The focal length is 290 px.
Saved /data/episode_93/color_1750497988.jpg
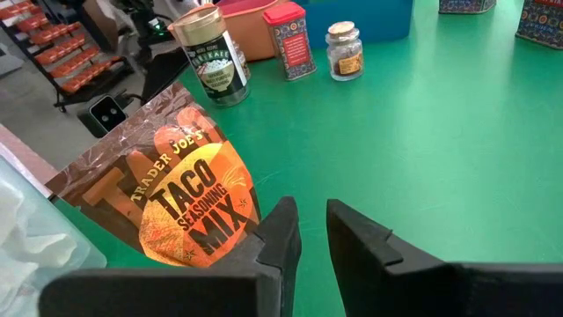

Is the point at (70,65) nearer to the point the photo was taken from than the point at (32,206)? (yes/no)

no

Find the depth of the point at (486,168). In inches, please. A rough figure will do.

roughly 8 inches

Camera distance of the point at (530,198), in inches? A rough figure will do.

roughly 7 inches

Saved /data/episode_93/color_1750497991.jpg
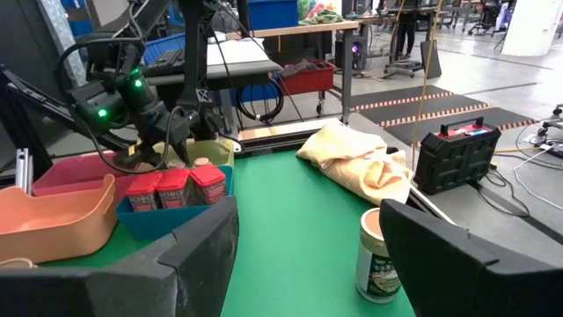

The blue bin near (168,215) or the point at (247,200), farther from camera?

the point at (247,200)

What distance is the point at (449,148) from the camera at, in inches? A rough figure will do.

roughly 68 inches

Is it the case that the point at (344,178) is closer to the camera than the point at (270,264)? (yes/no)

no

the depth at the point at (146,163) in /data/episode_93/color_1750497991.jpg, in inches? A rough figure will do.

roughly 21 inches

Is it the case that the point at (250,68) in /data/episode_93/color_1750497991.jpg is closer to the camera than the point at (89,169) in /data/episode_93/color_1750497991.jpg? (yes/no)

no

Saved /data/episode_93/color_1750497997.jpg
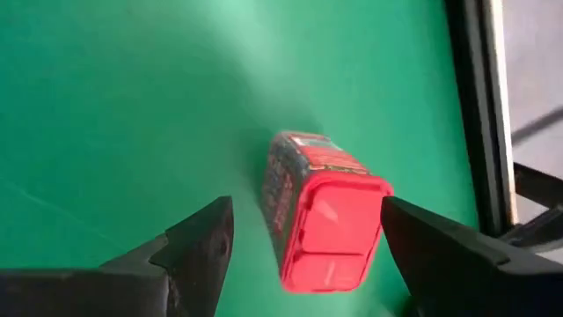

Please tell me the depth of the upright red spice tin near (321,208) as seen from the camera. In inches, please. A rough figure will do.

roughly 5 inches

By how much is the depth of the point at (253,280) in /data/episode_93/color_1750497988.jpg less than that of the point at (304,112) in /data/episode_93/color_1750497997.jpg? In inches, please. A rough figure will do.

7 inches

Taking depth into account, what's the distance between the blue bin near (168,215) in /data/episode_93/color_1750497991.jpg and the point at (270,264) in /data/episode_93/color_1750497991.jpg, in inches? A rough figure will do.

roughly 7 inches

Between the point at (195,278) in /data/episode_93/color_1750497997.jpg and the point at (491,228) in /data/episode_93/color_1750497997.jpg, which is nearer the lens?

the point at (195,278) in /data/episode_93/color_1750497997.jpg

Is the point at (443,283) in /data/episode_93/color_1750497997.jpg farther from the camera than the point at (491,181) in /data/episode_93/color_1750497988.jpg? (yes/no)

no

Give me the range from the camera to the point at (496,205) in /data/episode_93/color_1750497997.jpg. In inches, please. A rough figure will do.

roughly 10 inches

